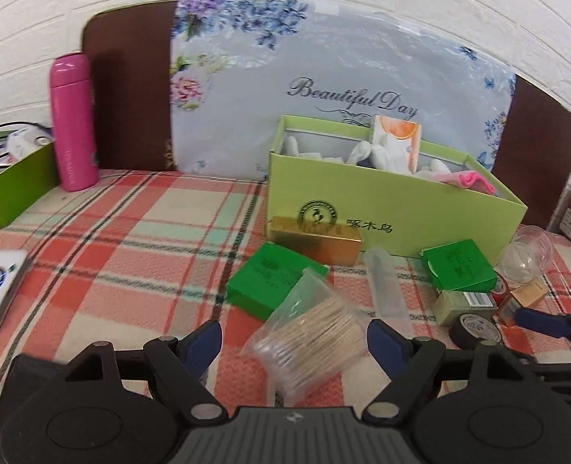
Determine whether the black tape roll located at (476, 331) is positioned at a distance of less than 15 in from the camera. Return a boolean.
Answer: True
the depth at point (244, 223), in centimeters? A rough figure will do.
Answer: Approximately 31 cm.
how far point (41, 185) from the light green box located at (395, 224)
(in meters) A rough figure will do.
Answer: Approximately 0.46 m.
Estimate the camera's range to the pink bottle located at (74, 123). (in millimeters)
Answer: Approximately 310 mm.
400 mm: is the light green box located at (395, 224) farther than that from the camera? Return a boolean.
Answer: False
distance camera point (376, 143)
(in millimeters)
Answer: Approximately 355 mm.
